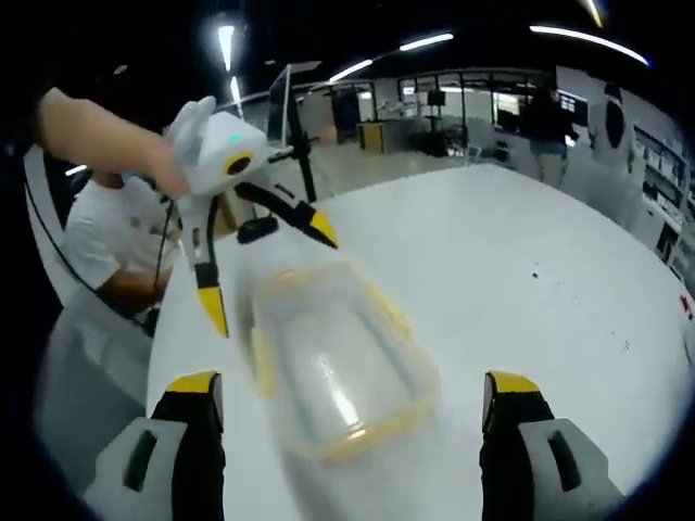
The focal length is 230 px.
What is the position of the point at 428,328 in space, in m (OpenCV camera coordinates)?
(0.087, 0.069, 0.242)

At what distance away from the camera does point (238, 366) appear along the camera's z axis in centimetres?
23.0

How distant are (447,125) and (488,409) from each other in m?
4.852

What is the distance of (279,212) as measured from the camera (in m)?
0.239

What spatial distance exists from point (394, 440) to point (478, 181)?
0.718 meters

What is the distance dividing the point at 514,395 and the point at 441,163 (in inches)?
158.47

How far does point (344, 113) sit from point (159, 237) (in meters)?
4.970

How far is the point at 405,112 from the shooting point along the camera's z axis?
3.889 metres

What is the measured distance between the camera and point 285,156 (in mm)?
557

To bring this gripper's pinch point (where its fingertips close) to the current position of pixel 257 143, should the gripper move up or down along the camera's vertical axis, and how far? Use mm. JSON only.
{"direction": "up", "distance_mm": 153}

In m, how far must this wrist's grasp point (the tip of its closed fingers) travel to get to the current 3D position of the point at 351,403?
0.093

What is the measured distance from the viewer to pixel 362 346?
237mm

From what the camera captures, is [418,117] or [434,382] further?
[418,117]

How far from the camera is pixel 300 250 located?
411 mm

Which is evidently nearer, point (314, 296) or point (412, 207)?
point (314, 296)

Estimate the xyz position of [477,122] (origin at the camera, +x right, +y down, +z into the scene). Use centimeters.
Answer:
(192.2, -221.1, 259.9)

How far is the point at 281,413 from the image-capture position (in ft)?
0.601

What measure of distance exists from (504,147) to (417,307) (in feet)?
11.529

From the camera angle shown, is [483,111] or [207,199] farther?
[483,111]

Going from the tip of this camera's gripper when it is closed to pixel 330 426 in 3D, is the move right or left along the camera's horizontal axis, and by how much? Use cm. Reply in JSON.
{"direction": "left", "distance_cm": 2.9}

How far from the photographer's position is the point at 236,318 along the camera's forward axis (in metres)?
0.292

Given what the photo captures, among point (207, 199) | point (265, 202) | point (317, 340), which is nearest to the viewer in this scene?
point (207, 199)

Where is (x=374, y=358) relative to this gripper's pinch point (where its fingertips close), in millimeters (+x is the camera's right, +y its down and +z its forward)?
(13, 39, 96)

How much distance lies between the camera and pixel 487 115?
308.3cm

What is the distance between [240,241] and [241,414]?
1.241 ft

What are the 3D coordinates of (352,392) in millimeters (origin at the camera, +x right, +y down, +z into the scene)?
(2, 119, 196)

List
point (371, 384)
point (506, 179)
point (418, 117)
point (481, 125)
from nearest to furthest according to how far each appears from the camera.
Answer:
point (371, 384) → point (506, 179) → point (481, 125) → point (418, 117)
